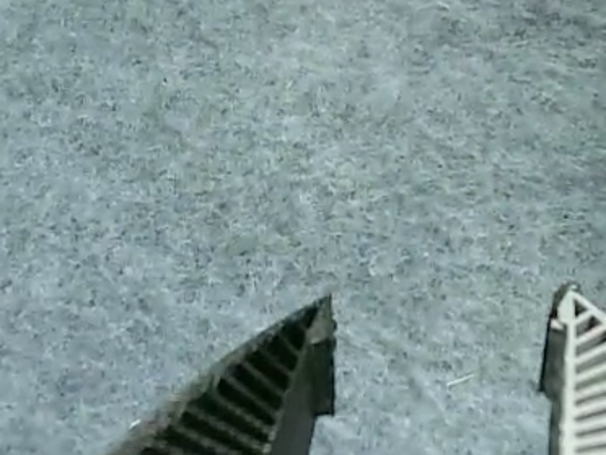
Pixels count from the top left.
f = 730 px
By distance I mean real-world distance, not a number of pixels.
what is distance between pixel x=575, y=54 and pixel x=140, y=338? 5 inches
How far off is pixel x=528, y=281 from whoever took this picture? 7 inches
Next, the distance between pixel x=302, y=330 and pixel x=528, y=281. 3 inches
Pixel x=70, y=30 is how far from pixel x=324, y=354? 6 inches
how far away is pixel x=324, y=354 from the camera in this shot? 5 inches
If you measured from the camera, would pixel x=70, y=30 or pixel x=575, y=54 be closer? pixel x=575, y=54
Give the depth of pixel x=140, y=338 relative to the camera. 7 inches
